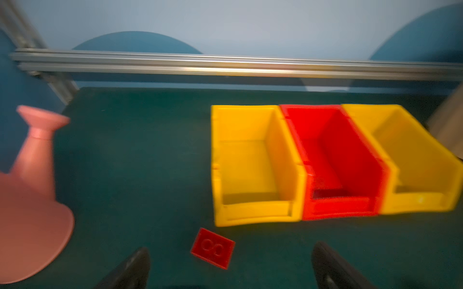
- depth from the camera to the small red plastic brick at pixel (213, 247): 21.5 centimeters.
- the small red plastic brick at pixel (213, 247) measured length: 5.1 centimeters.
